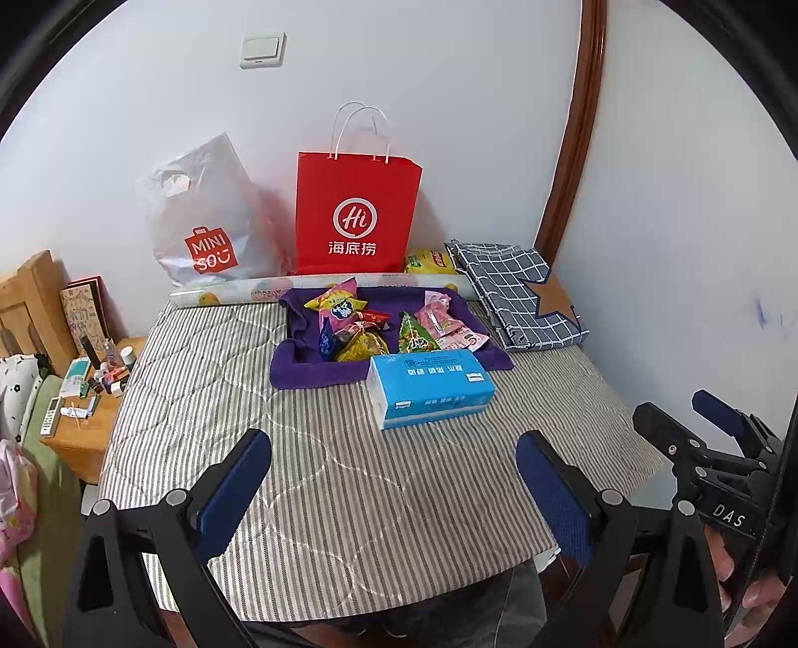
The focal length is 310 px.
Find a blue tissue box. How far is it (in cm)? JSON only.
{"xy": [411, 388], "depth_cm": 37.3}
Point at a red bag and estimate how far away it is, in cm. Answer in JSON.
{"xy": [355, 203], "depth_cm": 53.0}
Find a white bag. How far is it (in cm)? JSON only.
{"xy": [209, 224], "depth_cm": 43.5}
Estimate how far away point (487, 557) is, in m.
0.270
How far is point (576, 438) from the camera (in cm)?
41.6
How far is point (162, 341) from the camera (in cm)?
43.3
